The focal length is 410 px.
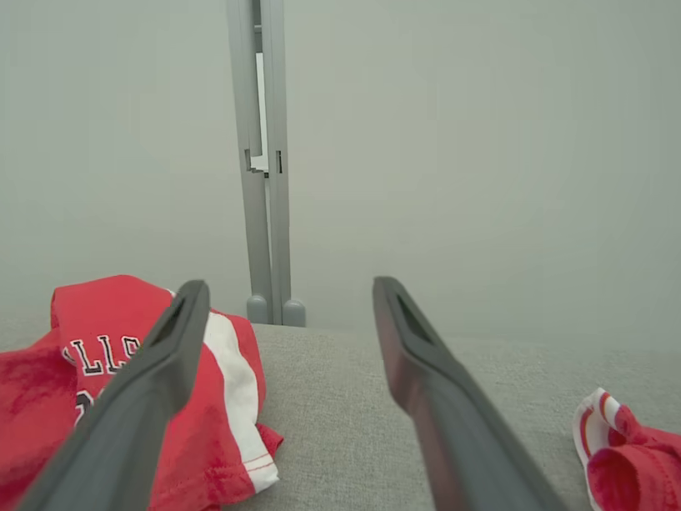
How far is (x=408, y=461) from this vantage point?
10.28 inches

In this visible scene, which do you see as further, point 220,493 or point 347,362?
point 347,362

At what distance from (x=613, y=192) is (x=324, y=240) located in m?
0.418

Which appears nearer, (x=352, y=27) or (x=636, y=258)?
(x=352, y=27)

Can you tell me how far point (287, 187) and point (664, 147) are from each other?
20.70 inches

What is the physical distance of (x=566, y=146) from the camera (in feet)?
2.029

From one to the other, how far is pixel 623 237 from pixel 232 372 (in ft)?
2.120

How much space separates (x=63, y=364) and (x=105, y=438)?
176 millimetres

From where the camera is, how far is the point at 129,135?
64.4cm

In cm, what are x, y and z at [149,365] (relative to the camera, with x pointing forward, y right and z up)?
(7.7, -3.8, -2.2)

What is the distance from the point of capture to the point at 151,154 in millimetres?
655

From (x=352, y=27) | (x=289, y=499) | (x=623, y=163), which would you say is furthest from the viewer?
(x=623, y=163)

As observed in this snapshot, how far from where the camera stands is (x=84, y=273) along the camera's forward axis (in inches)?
29.17

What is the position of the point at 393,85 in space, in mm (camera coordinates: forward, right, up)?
(596, 74, 240)

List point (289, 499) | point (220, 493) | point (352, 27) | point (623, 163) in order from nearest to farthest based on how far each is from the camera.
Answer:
1. point (220, 493)
2. point (289, 499)
3. point (352, 27)
4. point (623, 163)

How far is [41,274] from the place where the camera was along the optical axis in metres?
0.749

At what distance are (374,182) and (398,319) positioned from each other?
56.8 centimetres

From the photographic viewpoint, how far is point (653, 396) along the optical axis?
13.63 inches

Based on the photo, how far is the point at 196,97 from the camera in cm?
62.0

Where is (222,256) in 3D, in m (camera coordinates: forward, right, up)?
(0.717, -0.210, -0.002)

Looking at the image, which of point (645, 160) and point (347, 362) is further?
point (645, 160)

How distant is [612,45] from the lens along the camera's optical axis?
57.1 centimetres

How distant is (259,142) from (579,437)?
54.3 cm
